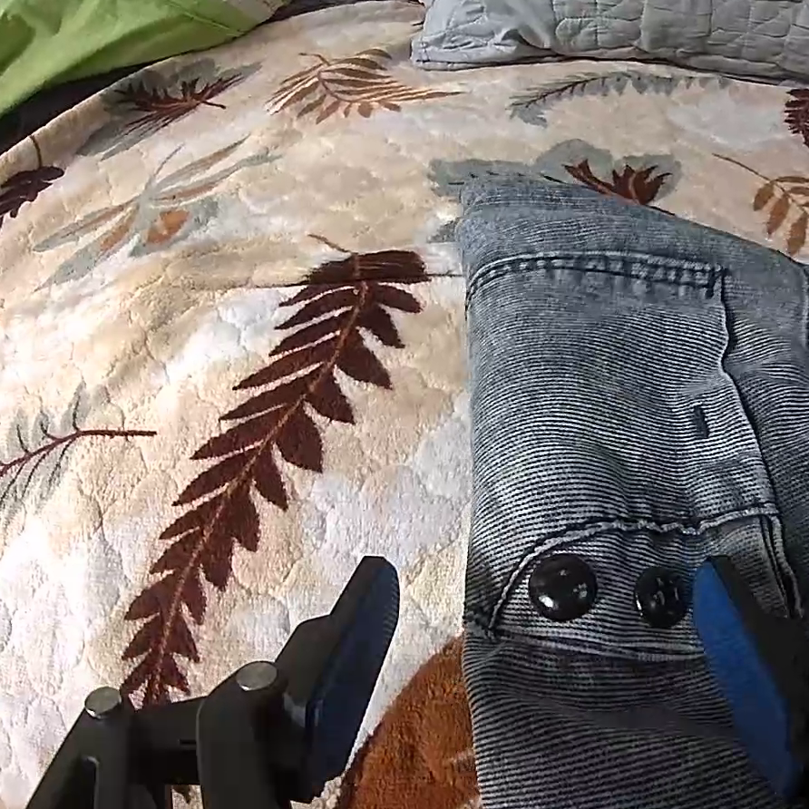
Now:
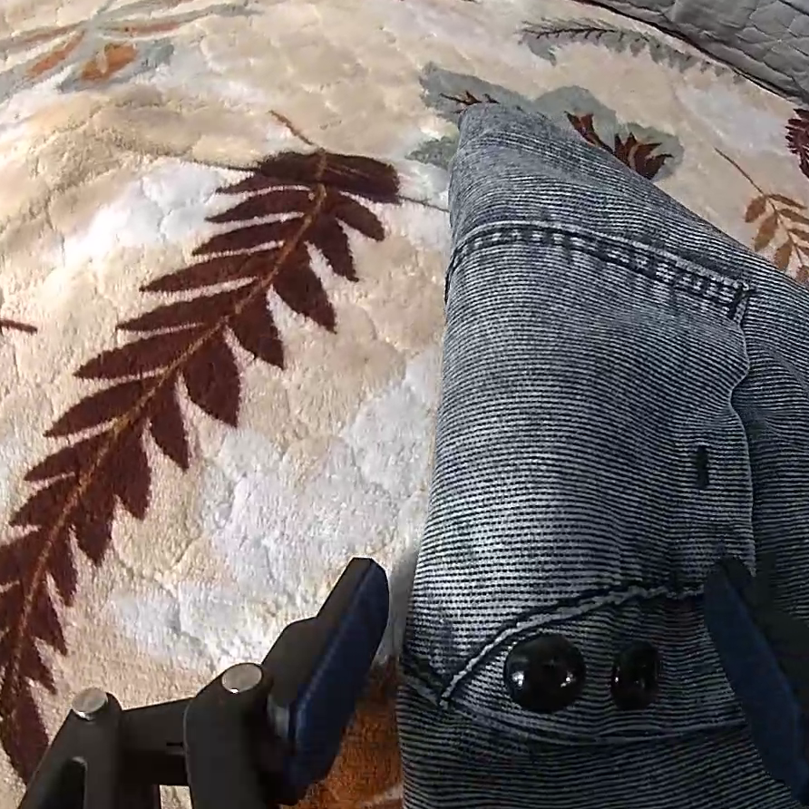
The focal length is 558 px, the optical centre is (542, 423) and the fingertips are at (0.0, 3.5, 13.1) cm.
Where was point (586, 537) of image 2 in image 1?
[588, 476]
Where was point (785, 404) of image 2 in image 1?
[774, 355]
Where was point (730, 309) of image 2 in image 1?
[708, 289]
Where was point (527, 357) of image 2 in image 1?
[523, 352]
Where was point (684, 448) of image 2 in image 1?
[679, 410]
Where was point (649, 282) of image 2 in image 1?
[627, 280]
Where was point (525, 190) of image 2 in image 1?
[512, 235]
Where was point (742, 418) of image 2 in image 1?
[731, 375]
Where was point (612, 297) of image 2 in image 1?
[593, 297]
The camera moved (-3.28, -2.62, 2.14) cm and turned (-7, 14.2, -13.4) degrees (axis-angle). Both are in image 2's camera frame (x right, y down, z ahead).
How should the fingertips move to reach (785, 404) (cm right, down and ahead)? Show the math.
Match in image 1: (774, 355)
Lens distortion: large, but it has little effect on this depth
With the camera's turn undone = (774, 355) rotated by (7, -14.2, 13.4) degrees = (644, 330)
Parallax in x = 644 − 785 = -141 px
Pixels from centre = 644 − 542 = 102 px
Depth = (focal length × move right − pixels from centre × move ahead) / parallax = (558 × (-3.28) − 102 × 2.14) / (-141) = (-1830.24 − 218.28) / (-141) = -2048.52 / (-141) = 14.5 cm
Right of the camera ≈ 6.8 cm
Down from the camera ≈ -0.5 cm
Offset = (right, down, depth) − fingertips = (6.8, -0.5, 14.5) − (0.0, 3.5, 13.1) = (6.8, -4.0, 1.4) cm
Would the fingertips close on that exact spot? no
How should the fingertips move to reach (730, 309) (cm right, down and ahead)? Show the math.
Match in image 1: (708, 289)
Lens distortion: small
With the camera's turn undone = (708, 289) rotated by (7, -14.2, 13.4) degrees = (603, 249)
Parallax in x = 603 − 730 = -127 px
Pixels from centre = 603 − 542 = 61 px
Depth = (focal length × move right − pixels from centre × move ahead) / parallax = (558 × (-3.28) − 61 × 2.14) / (-127) = (-1830.24 − 130.54) / (-127) = -1960.78 / (-127) = 15.4 cm
Right of the camera ≈ 5.5 cm
Down from the camera ≈ -3.3 cm
Offset = (right, down, depth) − fingertips = (5.5, -3.3, 15.4) − (0.0, 3.5, 13.1) = (5.5, -6.8, 2.3) cm
Would the fingertips close on that exact spot? no
